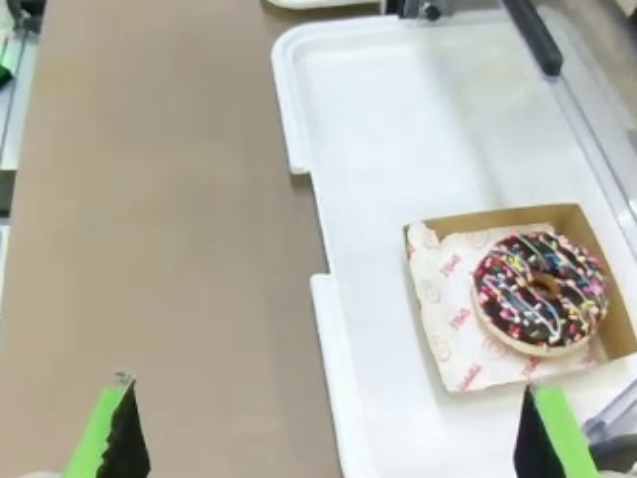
Q: What's the camera depth reading for point (454, 410)? (Unit: cm)
A: 44.4 centimetres
Q: Estimate the distance between the camera and point (10, 331). (Unit: cm)
A: 48.8 centimetres
Q: Taking 28 centimetres as the threshold, is point (454, 341) beyond it from the camera? Return a boolean.
A: true
Q: Give the 3D distance separating point (10, 331) and point (184, 199). (Unit: cm)
A: 17.5 centimetres
